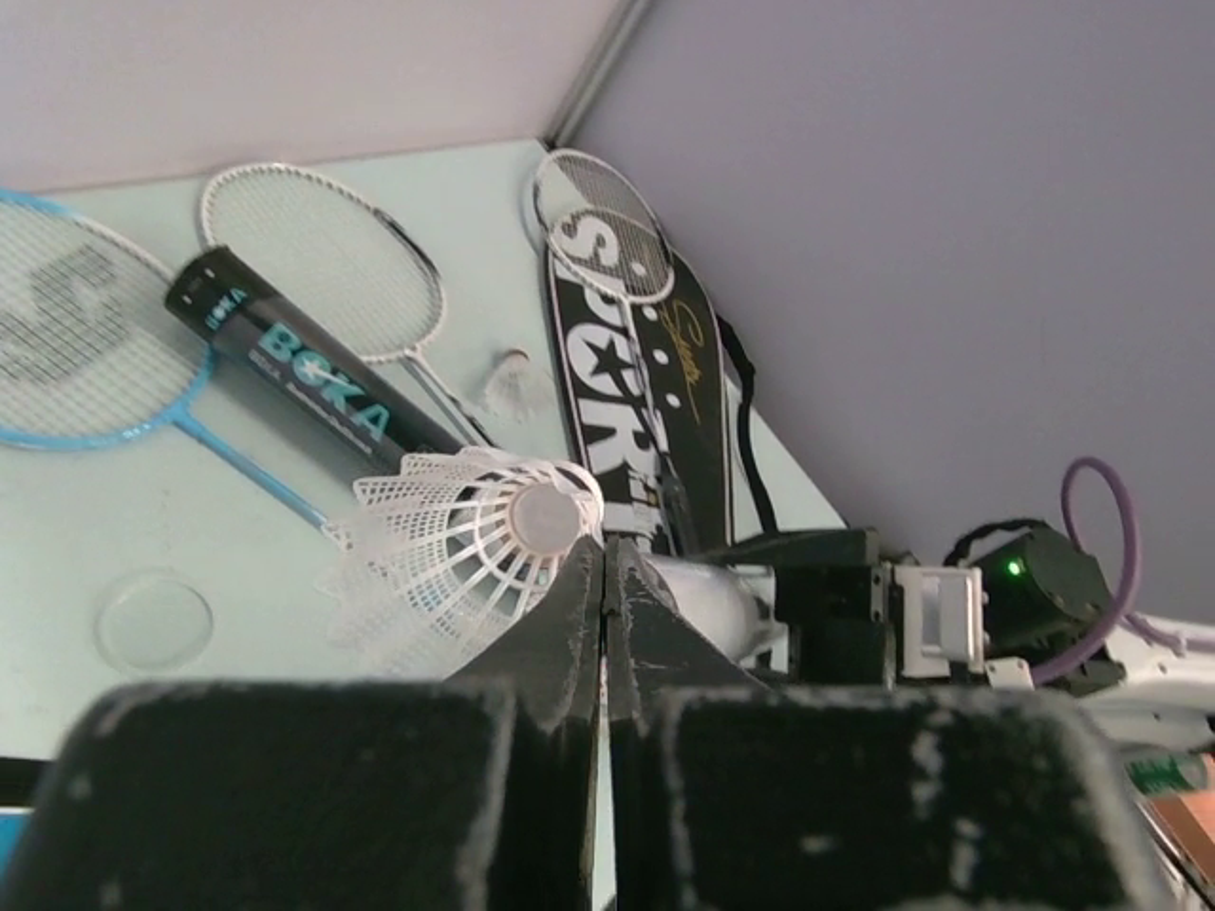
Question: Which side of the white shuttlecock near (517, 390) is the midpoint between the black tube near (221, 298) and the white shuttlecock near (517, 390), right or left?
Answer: Left

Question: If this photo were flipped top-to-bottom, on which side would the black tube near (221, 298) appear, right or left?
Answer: Left

